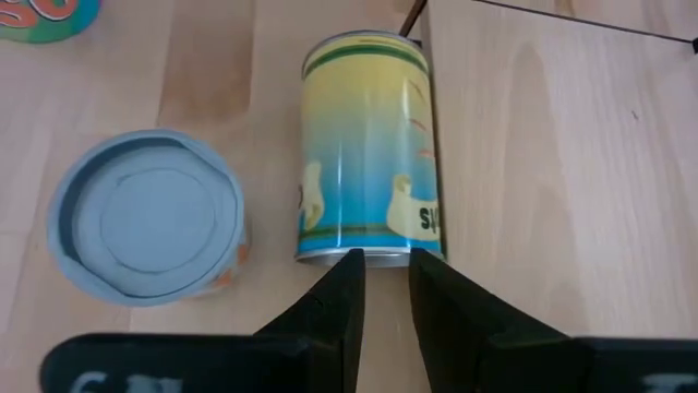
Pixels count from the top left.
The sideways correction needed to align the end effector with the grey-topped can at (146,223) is 8.8 centimetres left.
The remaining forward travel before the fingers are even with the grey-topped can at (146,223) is 2.5 centimetres.
